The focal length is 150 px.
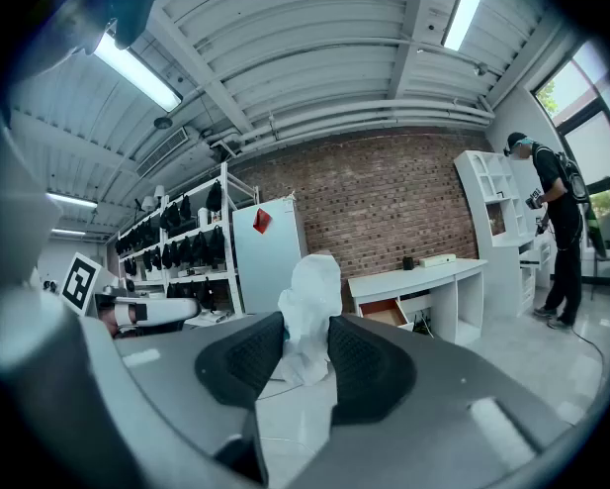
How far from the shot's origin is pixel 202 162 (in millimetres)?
1730

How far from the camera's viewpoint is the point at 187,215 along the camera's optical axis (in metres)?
1.212

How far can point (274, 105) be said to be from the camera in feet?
4.625

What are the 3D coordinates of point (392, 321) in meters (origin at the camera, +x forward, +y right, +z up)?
(0.957, 0.649, -0.580)

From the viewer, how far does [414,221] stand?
1.443 m

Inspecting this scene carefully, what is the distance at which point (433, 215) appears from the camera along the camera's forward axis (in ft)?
4.553

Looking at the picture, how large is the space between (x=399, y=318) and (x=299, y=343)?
3.908 ft

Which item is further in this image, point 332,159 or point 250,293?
point 332,159

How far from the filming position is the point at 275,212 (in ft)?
3.617

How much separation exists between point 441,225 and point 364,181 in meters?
1.057

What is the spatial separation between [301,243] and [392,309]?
35.95 inches

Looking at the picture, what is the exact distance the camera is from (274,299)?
1.077 m

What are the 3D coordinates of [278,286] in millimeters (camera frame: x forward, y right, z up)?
(1077, -198, -312)

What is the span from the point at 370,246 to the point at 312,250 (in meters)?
0.638

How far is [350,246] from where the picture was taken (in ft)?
5.231

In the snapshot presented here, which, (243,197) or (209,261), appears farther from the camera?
(243,197)

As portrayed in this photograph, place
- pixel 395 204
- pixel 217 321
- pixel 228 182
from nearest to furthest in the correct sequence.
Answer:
pixel 217 321 → pixel 228 182 → pixel 395 204

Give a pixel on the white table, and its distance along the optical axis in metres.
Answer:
(427,275), 0.994 metres
